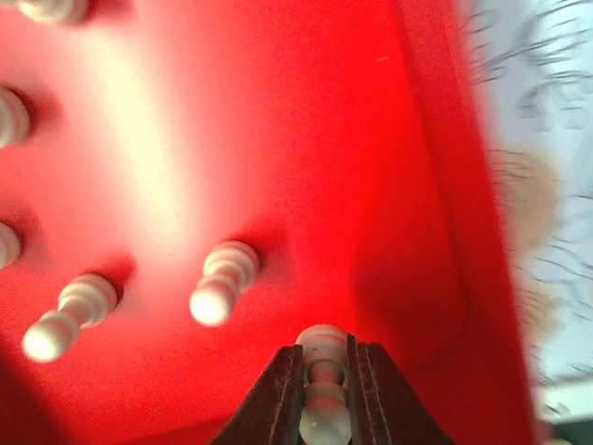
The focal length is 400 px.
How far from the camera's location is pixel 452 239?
0.388 ft

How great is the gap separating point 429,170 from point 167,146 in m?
0.07

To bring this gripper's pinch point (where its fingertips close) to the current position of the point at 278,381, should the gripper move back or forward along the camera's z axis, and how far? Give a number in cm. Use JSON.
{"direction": "back", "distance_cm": 2.2}

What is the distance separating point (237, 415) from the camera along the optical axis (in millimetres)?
62

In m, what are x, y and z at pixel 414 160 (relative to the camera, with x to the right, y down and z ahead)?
(0.034, -0.017, 0.111)

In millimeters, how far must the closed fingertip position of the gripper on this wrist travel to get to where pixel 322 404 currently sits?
14

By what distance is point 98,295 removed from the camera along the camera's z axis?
0.12 m

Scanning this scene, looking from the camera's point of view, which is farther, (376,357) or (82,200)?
(82,200)

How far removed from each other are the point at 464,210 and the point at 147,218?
0.309 ft

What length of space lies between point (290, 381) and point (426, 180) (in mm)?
69

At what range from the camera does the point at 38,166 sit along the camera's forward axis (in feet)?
0.39

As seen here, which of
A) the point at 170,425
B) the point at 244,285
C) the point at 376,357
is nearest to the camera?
the point at 376,357

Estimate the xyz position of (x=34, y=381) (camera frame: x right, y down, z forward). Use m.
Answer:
(-0.095, 0.058, 0.150)

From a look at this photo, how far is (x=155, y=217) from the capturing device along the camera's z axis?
4.83 inches

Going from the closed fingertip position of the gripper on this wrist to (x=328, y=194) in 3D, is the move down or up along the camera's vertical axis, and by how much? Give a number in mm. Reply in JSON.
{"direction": "up", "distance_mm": 43}

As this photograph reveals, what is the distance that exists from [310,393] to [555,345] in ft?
0.33

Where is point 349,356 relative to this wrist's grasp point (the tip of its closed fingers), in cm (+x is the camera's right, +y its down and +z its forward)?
(0.3, -0.6, -1.0)

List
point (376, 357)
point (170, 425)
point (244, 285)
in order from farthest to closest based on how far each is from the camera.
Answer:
point (170, 425), point (244, 285), point (376, 357)

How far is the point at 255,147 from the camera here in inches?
4.45

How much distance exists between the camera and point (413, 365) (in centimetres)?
13.5

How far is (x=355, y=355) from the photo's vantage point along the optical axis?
0.08 meters

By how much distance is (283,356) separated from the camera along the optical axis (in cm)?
8.5

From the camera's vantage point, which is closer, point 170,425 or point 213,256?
point 213,256

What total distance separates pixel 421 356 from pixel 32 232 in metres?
0.13

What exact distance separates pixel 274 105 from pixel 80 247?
0.248 feet

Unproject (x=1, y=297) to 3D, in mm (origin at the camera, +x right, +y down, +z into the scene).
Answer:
(-97, 25, 137)

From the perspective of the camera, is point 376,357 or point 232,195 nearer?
point 376,357
